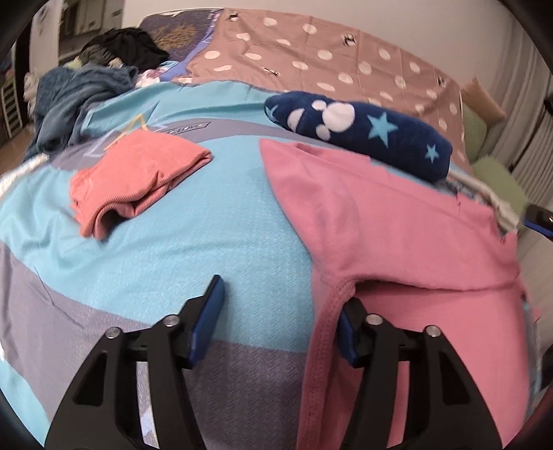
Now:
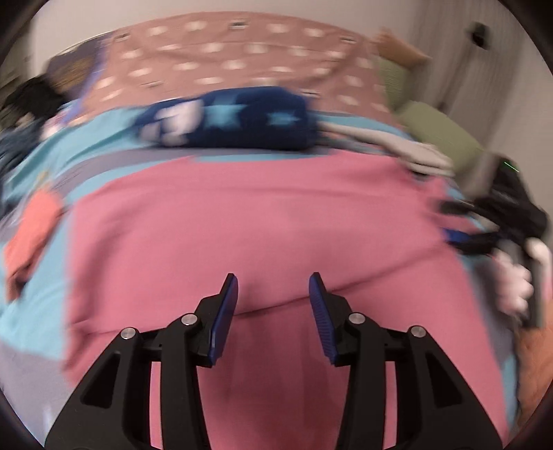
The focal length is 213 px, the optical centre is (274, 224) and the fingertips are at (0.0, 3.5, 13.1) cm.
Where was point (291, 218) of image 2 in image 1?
[457, 238]
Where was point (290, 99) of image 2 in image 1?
[436, 139]
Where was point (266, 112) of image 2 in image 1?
[427, 144]
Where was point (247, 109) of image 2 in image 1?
[399, 132]
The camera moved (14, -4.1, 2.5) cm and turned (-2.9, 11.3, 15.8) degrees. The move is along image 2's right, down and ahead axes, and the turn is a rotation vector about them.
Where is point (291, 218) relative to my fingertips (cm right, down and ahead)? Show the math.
Same point in image 1: (457, 238)
Lens distortion: too large to triangulate
Depth by eye ≈ 19.6 cm
Right of the camera = (x - centre x) × depth / focal length = (291 - 274) × 19.6 / 213 = 1.6 cm
Down from the camera = (y - centre y) × depth / focal length = (218 - 224) × 19.6 / 213 = -0.6 cm
From the fingertips = (right, down, depth) - fingertips = (1.6, -0.6, 19.6) - (0.0, 3.5, 13.1) = (1.6, -4.1, 6.5) cm
Would closing now pinch that exact spot? no
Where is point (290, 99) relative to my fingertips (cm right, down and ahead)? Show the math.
Same point in image 1: (436, 139)
Lens distortion: too large to triangulate
Depth by eye ≈ 25.7 cm
Right of the camera ≈ 2.2 cm
Down from the camera ≈ -17.2 cm
From the fingertips = (right, down, depth) - fingertips = (2.2, -17.2, 25.7) - (0.0, 3.5, 13.1) = (2.2, -20.7, 12.6) cm
Would closing now pinch that exact spot? no
